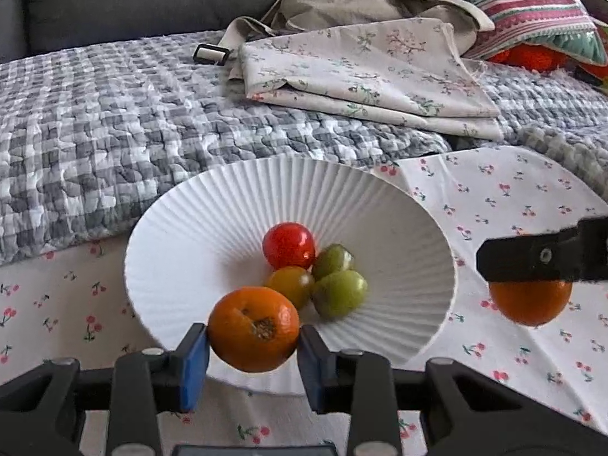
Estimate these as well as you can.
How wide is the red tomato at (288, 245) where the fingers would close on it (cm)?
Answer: Best guess: 3.5 centimetres.
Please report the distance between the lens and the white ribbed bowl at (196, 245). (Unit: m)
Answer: About 0.288 metres.
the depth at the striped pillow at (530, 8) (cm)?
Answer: 46.5 centimetres, roughly.
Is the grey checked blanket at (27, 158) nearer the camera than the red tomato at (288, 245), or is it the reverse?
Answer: That would be the red tomato.
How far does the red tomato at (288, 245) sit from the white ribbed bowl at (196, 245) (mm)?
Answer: It's about 66 millimetres.
